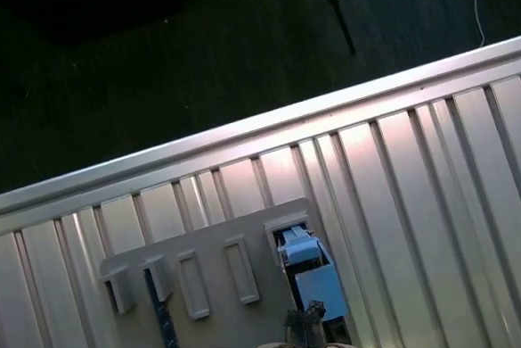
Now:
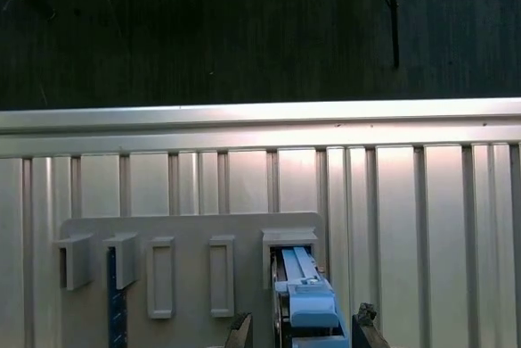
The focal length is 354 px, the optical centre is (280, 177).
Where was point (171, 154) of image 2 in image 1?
[174, 183]
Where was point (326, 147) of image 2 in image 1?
[297, 142]
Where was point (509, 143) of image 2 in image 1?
[445, 98]
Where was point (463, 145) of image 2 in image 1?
[408, 109]
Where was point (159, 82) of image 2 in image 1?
[141, 128]
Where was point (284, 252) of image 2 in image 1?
[284, 233]
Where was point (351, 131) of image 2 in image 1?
[315, 124]
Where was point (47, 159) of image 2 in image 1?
[73, 215]
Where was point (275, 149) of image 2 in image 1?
[257, 155]
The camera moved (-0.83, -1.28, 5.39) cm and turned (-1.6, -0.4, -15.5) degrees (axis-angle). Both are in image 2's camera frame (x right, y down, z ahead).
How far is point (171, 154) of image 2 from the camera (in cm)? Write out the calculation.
Same point in image 1: (174, 183)
Lens distortion: small
Corrected for the turn = (174, 183) rotated by (1.6, 0.4, 15.5) degrees = (180, 145)
Disparity in x = 180 - 171 = 9 px, too small to triangulate
Estimated depth ~ 28.5 cm
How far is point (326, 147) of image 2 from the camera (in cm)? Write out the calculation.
Same point in image 1: (297, 142)
Lens distortion: small
Corrected for the turn = (297, 142) rotated by (1.6, 0.4, 15.5) degrees = (310, 138)
Disparity in x = 310 - 326 = -16 px
Pixels from centre = 310 - 280 = 30 px
Depth = (focal length * move right - pixels from centre * move ahead) / disparity = (354 * (-0.83) - 30 * 5.39) / (-16) = (-293.82 - 161.7) / (-16) = -455.52 / (-16) = 28.5 cm
